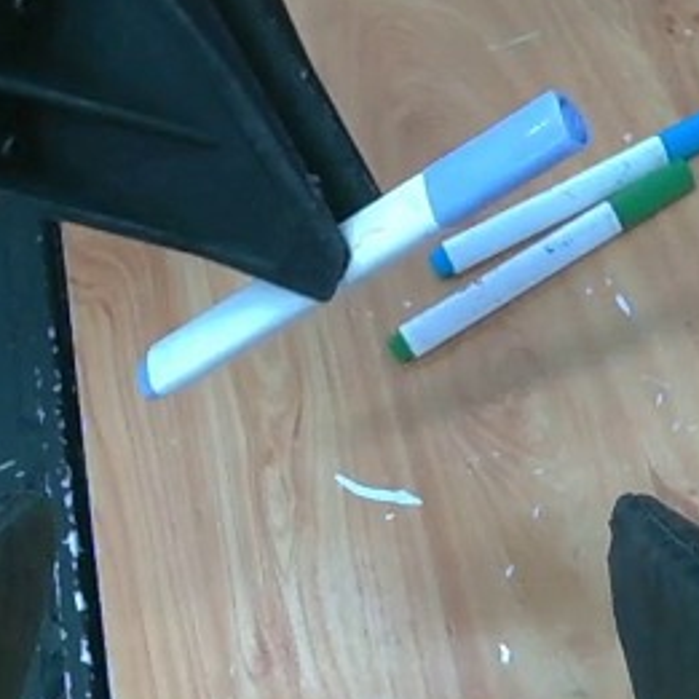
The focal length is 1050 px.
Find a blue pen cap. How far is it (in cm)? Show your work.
Location: (545, 132)
Opposite edges: (429, 204), (579, 110)
Span in the image = sqrt((579 - 429)^2 + (204 - 110)^2) = 177 px
Physical span ≈ 3.1 cm
Distance = focal length * physical span / span in the image = 1050 * 3.1 / 177 = 18.4 cm
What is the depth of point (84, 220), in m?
0.210
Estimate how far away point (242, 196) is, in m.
0.203
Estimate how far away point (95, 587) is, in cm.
38.3
